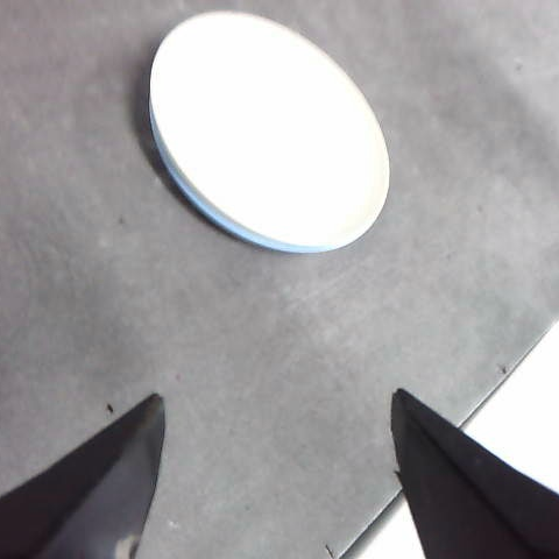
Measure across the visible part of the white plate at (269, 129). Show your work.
Physical size ≈ 21.3 cm
Opposite edges: (166, 36), (363, 234)
Apparent size = sqrt((363 - 166)^2 + (234 - 36)^2) = 279 px
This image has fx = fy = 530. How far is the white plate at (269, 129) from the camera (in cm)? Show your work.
Distance = focal length * physical size / apparent size = 530 * 21.3 / 279 = 40.5 cm
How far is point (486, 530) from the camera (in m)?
0.077
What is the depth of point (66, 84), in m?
0.377
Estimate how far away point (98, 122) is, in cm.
37.6
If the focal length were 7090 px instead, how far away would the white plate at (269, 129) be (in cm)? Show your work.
Distance = focal length * physical size / apparent size = 7090 * 21.3 / 279 = 541.3 cm
